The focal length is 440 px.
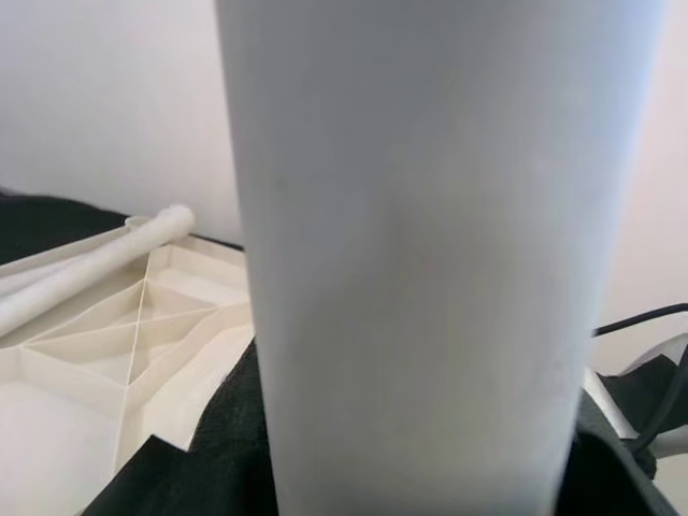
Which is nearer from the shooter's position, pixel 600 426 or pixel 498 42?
pixel 498 42

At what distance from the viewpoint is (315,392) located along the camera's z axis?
0.06 metres

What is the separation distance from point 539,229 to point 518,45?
0.068 ft

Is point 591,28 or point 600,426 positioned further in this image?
point 600,426

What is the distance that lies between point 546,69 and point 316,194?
0.03 metres

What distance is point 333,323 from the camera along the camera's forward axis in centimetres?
5.8

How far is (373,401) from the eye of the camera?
0.197 ft

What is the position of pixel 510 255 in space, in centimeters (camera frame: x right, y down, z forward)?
(2.0, 0.0, 5.3)

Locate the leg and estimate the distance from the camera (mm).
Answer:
(441, 258), 53 mm

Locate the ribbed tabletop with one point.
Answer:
(97, 333)

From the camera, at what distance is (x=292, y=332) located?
61mm

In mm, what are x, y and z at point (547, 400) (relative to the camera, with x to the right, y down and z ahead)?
(29, 20, 63)

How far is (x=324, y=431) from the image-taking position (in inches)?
2.48

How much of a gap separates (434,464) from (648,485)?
3.1 centimetres

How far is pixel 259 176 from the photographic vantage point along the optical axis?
0.06 m

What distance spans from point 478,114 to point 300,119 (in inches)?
0.81

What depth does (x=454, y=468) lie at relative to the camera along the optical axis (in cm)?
6.2

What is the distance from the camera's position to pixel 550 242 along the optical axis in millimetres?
54
